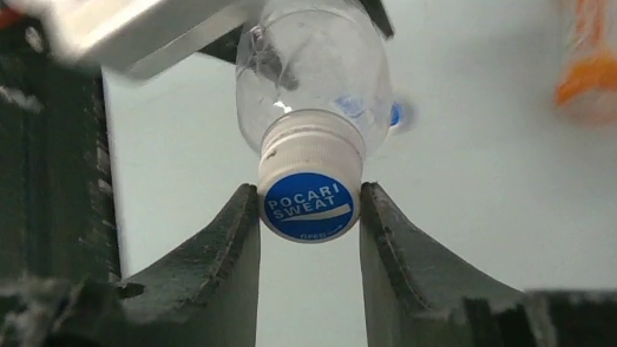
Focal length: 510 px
- Between the white cap located at (x=310, y=169) and the orange bottle, which one has the shorter length in reality? Format: JSON
- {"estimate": "white cap"}
- In image coordinates, is the orange bottle located right or left of the white cap located at (x=310, y=169)? Format: JSON
- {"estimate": "right"}
- The white cap located at (x=310, y=169) is staying where it is; to get the orange bottle there, must it go farther from the camera or closer to it? Format: JSON
- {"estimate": "closer"}
- Picture-wise, does getting the white cap located at (x=310, y=169) to the orange bottle require moving it down or up? Format: JSON
- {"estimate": "up"}
